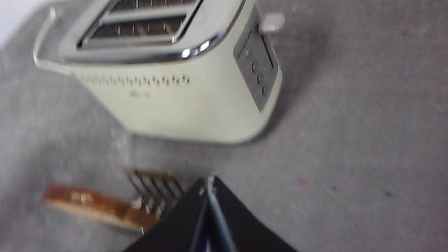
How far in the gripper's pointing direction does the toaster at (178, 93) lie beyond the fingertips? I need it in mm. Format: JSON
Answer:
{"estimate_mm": 287}
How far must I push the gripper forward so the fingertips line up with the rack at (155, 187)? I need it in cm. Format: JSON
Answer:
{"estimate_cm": 30.6}
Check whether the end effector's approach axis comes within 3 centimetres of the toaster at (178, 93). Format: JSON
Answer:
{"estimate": false}
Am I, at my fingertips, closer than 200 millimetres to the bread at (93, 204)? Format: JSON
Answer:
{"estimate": false}
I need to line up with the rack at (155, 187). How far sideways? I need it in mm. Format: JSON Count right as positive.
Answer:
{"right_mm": -69}
